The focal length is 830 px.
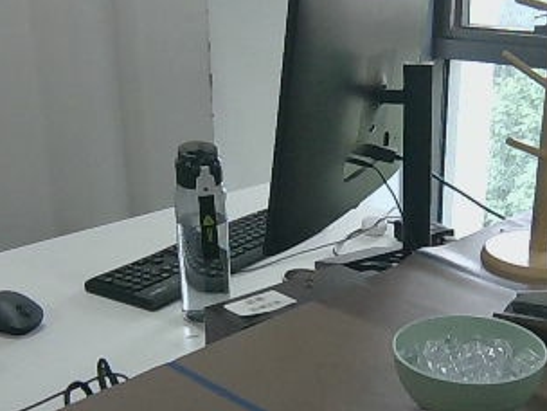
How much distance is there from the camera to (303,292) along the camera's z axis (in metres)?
1.07

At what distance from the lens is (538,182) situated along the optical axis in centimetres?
104.8

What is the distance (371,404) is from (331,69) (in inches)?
17.68

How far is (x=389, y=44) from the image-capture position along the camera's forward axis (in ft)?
3.87

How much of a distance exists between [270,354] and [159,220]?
774 mm

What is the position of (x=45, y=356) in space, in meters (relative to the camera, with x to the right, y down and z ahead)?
(-0.283, 0.189, 1.064)

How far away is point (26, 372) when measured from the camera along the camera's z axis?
102.3 cm

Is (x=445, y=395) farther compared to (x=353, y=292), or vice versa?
(x=353, y=292)

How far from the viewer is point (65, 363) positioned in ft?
3.42

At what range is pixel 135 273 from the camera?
129.3 centimetres

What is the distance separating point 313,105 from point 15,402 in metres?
0.48

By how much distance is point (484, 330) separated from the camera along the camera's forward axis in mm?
758

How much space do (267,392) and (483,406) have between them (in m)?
0.20

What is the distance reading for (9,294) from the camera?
1.17 m

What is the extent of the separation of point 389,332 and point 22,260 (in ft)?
2.44

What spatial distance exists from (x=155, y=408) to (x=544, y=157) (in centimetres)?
58.1

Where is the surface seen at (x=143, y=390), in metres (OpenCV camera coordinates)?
(-0.119, 0.168, 0.766)

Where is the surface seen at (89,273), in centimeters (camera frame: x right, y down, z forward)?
(-28.7, 10.7, 133.8)

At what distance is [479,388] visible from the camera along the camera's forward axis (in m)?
0.65
